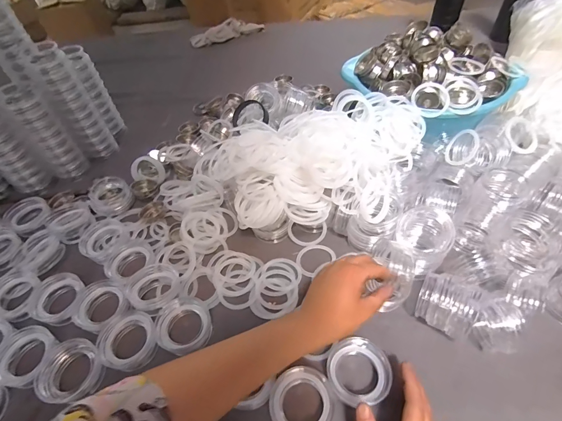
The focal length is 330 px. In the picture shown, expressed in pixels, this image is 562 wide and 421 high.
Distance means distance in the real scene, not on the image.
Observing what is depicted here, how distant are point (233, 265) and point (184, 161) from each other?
222 millimetres

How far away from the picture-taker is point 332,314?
33.4cm

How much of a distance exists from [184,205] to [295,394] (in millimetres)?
311

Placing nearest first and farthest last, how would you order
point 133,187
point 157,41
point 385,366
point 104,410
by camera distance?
point 104,410
point 385,366
point 133,187
point 157,41

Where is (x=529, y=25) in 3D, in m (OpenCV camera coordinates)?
(0.526, -0.393, 0.695)

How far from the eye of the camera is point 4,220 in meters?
0.572

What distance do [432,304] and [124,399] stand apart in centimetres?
33.4

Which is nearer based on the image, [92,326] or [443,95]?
[92,326]

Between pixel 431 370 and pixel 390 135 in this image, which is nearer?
pixel 431 370

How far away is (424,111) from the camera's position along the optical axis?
530 millimetres

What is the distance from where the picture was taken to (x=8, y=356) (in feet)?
1.372

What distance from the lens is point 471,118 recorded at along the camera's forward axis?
56.4 centimetres

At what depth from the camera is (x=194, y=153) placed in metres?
0.599

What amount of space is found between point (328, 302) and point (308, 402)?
0.128 metres

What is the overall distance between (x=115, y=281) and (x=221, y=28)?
90.4 centimetres

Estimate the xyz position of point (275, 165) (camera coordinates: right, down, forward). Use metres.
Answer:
(-0.008, -0.064, 0.467)

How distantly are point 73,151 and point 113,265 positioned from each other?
28.0 centimetres

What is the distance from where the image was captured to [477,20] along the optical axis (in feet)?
3.269

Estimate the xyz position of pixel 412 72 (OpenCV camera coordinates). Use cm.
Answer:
(22.9, -24.1, 57.1)

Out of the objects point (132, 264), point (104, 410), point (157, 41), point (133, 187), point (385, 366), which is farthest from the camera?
point (157, 41)

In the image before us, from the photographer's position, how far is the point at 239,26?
1.061 meters

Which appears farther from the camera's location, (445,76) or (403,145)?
(445,76)

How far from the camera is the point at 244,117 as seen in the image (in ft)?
2.143
